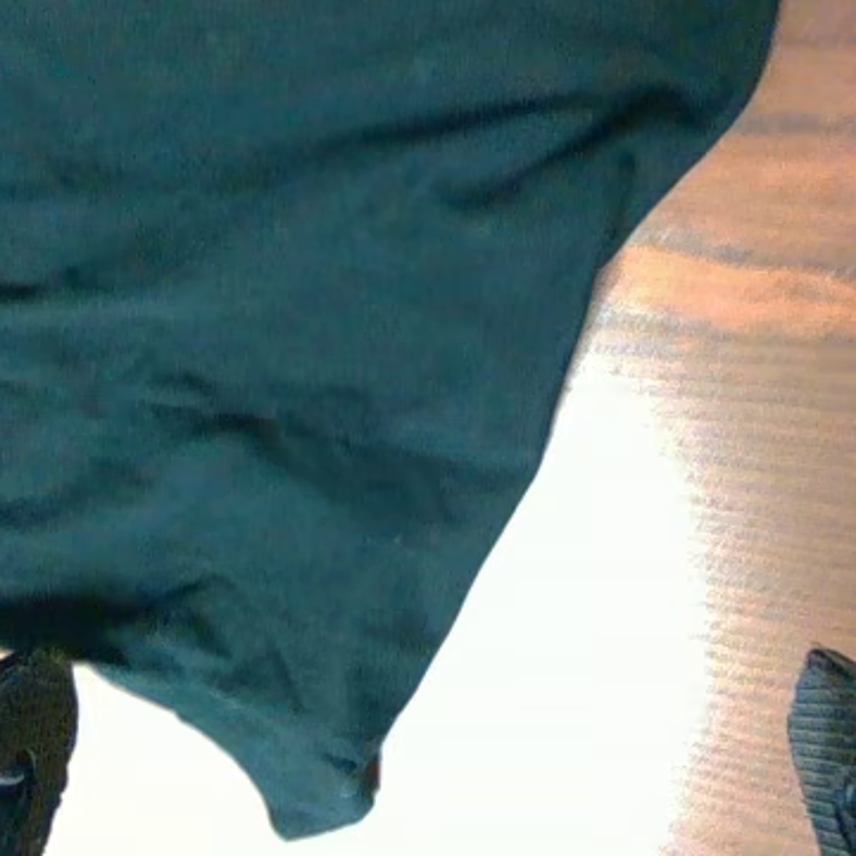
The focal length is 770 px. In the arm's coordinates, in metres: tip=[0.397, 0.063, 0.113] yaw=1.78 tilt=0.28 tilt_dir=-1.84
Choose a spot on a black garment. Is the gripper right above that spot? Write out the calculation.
Black garment: at (141, 260)
Where the gripper would land: (546, 422)
Error right in the image ≈ -0.120 m
Error up in the image ≈ 0.040 m
Image right, in the arm's axes = (cos(yaw), sin(yaw)) = (cos(1.78), sin(1.78)) = (-0.208, 0.978)
Image up, in the arm's axes = (-sin(yaw), cos(yaw)) = (-0.978, -0.208)
Move = error right × image right + error up × image up = -0.120 × (-0.208, 0.978) + 0.040 × (-0.978, -0.208) = (-0.014, -0.126) m
Goal = tip + move = (0.397, 0.063) + (-0.014, -0.126) = (0.383, -0.063) m
Length of the move = √((-0.014)² + (-0.126)²) = 0.127 m
Lined up (within 0.02 m)? 0.127 ≥ 0.02, so no
